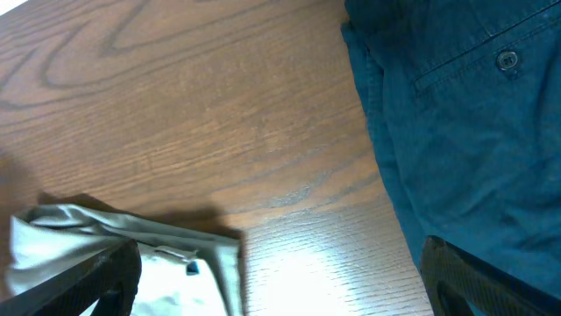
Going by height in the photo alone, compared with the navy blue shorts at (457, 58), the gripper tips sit lower.
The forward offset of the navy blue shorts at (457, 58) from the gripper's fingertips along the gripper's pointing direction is 172 mm.
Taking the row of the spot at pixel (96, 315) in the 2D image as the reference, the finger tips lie above it.
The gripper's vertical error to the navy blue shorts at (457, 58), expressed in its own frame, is 49 mm up.
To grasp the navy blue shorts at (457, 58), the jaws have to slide right.
